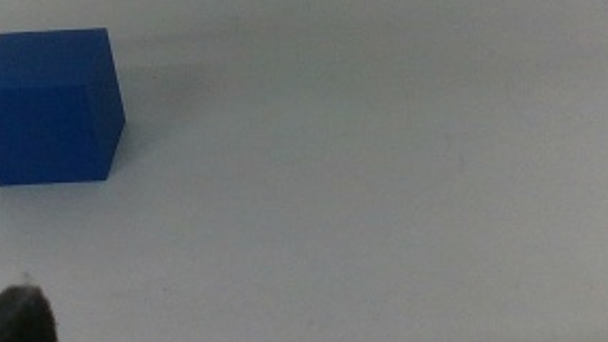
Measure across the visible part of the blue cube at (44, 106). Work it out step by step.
True size ≈ 6.8 cm
Endpoints: (41, 33), (49, 182)
Size in pixels = √((49 - 41)² + (182 - 33)²) = 149 px
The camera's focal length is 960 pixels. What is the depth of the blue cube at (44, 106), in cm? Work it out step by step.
Depth = focal length · true size / size in pixels = 960 · 6.8 / 149 = 43.8 cm
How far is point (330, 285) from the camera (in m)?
0.358
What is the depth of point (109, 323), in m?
0.349
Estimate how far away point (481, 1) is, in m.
0.555
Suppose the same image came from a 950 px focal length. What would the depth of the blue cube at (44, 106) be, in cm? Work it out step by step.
Depth = focal length · true size / size in pixels = 950 · 6.8 / 149 = 43.4 cm
